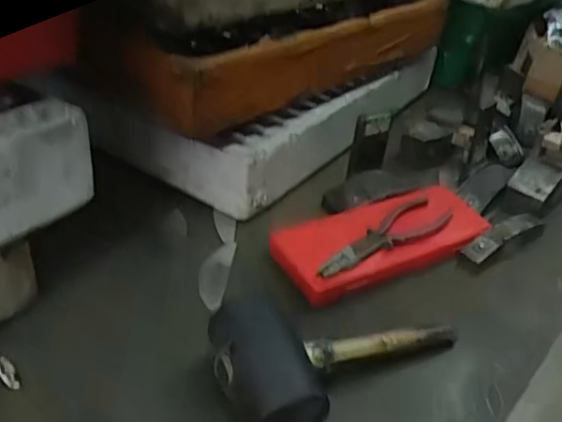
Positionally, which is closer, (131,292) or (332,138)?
(131,292)

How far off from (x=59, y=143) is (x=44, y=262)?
0.147m

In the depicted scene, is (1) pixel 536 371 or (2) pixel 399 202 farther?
(2) pixel 399 202

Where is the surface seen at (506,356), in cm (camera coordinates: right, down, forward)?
(21.7, 14.0, 57.4)

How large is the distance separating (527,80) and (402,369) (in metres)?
0.683

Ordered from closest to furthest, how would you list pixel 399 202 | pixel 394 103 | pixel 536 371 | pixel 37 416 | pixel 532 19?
1. pixel 37 416
2. pixel 536 371
3. pixel 399 202
4. pixel 394 103
5. pixel 532 19

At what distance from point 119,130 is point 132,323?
26.8 cm

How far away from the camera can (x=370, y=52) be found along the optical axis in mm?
827

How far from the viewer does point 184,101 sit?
1.938 ft

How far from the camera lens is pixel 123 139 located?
746mm

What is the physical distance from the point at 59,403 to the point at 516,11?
1035 millimetres

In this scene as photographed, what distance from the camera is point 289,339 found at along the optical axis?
0.499 metres

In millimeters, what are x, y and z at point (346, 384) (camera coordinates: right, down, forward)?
(55, 147, 504)

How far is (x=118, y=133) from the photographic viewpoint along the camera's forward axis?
0.745 m

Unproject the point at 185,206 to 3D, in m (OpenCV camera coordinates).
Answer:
(-0.116, -0.005, 0.726)

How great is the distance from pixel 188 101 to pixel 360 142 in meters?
0.231

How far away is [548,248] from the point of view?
730 mm

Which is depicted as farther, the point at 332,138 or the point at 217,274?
the point at 332,138

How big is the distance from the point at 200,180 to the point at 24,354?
10.84 inches

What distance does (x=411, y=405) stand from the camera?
0.511m

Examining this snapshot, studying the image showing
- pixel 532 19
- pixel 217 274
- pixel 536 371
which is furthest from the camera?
pixel 532 19

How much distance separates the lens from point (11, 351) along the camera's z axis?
526mm

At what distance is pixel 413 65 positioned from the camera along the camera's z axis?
0.975 m
